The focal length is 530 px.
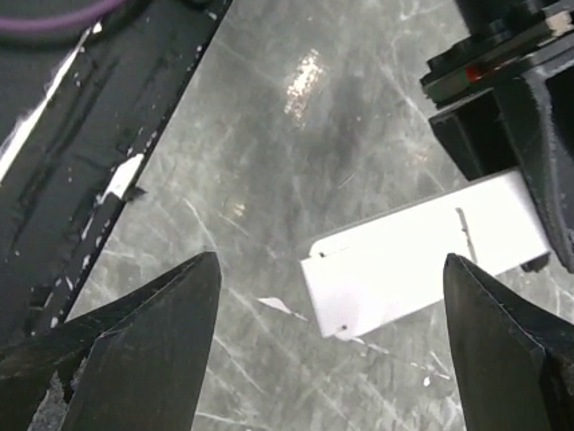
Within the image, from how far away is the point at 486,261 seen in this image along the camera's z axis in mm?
190

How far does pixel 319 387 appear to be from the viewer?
0.373 m

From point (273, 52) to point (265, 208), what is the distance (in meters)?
0.109

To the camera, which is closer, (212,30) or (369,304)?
(369,304)

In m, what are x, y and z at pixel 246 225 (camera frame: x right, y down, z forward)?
(-0.026, 0.007, 0.360)

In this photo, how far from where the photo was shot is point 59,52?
32.1 centimetres

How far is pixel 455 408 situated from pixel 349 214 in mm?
180

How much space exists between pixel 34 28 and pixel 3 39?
2.3 cm

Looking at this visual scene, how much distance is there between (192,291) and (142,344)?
0.100 ft

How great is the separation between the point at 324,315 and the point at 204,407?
20.7 centimetres

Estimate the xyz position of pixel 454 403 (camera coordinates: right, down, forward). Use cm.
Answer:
(13.3, 15.0, 41.0)

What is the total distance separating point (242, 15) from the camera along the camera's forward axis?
0.364 meters

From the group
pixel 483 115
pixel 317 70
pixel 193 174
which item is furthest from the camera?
pixel 317 70

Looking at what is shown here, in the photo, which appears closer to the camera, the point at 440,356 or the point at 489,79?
the point at 489,79

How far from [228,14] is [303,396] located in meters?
0.268

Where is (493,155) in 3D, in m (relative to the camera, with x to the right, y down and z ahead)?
(0.086, -0.025, 0.213)

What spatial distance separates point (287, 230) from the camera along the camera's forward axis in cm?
36.9

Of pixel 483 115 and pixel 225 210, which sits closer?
pixel 483 115

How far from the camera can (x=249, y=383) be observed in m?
0.357

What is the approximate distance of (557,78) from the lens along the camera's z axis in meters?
0.186

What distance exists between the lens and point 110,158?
0.333 metres

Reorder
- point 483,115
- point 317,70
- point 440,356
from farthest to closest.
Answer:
point 440,356 > point 317,70 > point 483,115

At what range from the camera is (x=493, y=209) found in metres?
0.191
